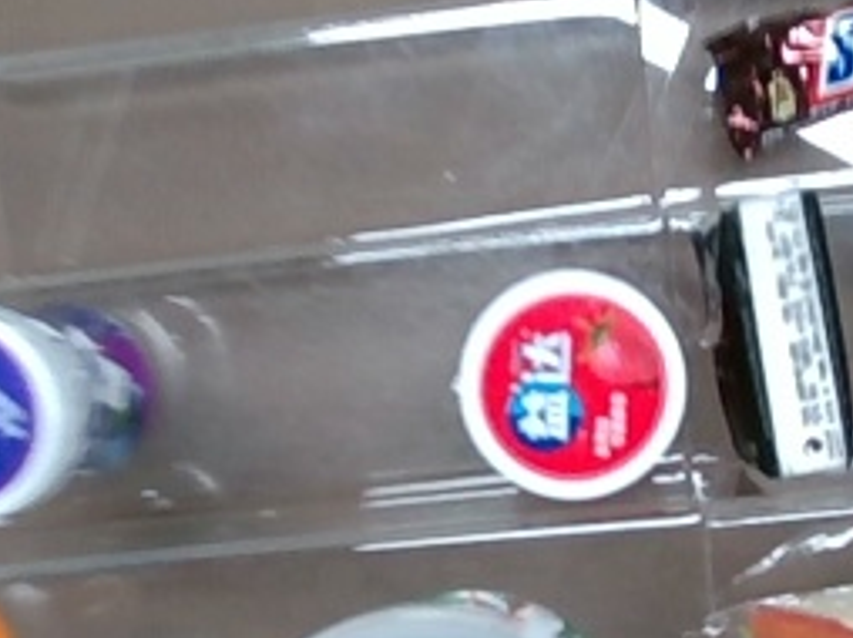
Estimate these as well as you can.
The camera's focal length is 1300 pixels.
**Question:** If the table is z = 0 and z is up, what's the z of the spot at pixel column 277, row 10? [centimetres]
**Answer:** 0.0

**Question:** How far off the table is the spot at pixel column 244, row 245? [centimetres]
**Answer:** 0.0

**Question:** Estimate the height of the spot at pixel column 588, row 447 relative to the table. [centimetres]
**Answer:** 16.6

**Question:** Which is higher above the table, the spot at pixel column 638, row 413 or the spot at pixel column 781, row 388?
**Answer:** spot at pixel column 638, row 413

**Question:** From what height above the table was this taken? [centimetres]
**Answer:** 47.7

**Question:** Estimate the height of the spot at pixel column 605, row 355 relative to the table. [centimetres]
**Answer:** 16.7

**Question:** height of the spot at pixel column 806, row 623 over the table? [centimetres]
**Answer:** 17.7

